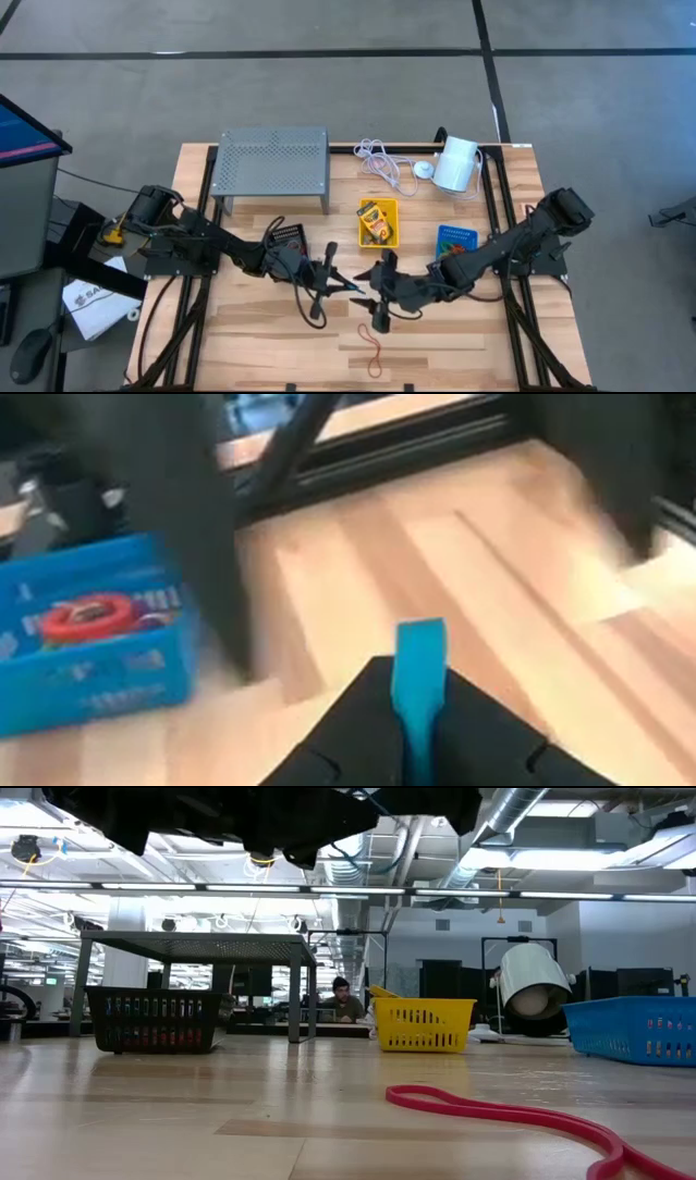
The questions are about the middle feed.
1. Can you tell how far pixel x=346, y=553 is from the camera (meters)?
Around 0.484 m.
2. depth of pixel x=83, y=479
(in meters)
Around 0.505 m.
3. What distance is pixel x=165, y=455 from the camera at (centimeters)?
Around 9.5 cm.
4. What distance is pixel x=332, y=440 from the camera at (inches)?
Around 23.5 in.
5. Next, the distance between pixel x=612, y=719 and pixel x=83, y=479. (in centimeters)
Around 38.9 cm.
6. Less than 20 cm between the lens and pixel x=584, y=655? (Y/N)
N.
